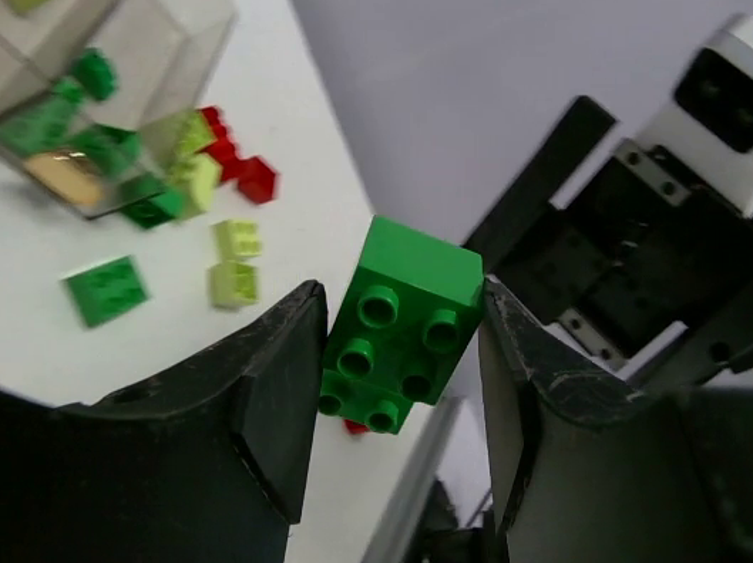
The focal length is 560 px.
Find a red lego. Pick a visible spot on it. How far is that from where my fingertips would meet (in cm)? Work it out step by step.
Where the fingertips would meet: at (402, 294), depth: about 14.9 cm
Red lego: at (256, 179), depth: about 50.5 cm
Forward = object depth - fingertip depth = 50.5 - 14.9 = 35.6 cm
Right of the fingertips: about -14.4 cm
Down from the fingertips: about -6.3 cm
Total distance = sqrt(forward^2 + right^2 + down^2) = sqrt(35.6^2 + (-14.4)^2 + (-6.3)^2) = 38.9 cm
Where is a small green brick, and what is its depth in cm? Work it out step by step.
Pixel: (106, 290)
Edge pixels: (97, 268), (117, 315)
Size in the image = sqrt((117 - 97)^2 + (315 - 268)^2) = 51 px
True size: about 3.1 cm
Depth = focal length * true size / size in the image = 560 * 3.1 / 51 = 34.0 cm
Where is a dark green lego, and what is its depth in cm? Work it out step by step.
Pixel: (409, 317)
Edge pixels: (382, 389), (437, 241)
Size in the image = sqrt((437 - 382)^2 + (389 - 241)^2) = 158 px
True size: about 4.0 cm
Depth = focal length * true size / size in the image = 560 * 4.0 / 158 = 14.2 cm
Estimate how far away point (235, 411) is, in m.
0.076
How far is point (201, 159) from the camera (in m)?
0.424
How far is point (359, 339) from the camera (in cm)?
13.2
